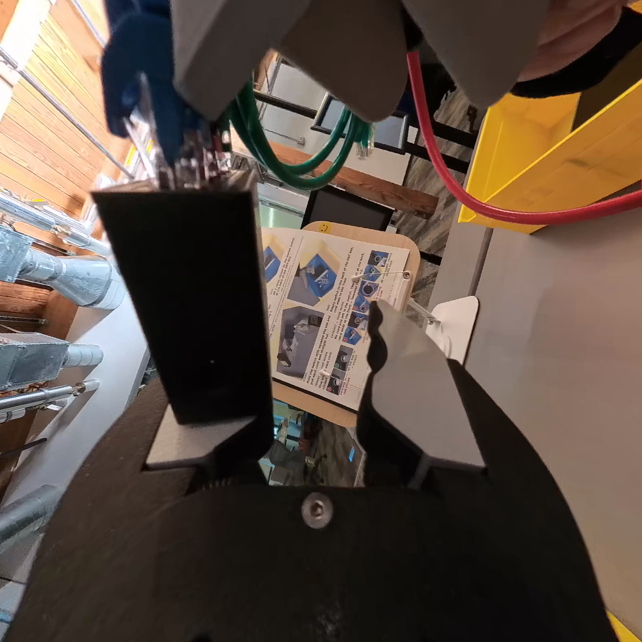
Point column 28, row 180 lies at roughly 217.5 cm from the camera.
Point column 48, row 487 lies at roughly 248.7 cm from the camera.
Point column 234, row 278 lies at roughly 5.2 cm from the camera.
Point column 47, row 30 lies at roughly 198.9 cm from the camera.
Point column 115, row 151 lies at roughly 278.4 cm from the camera.
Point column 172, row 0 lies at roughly 3.5 cm from the camera.
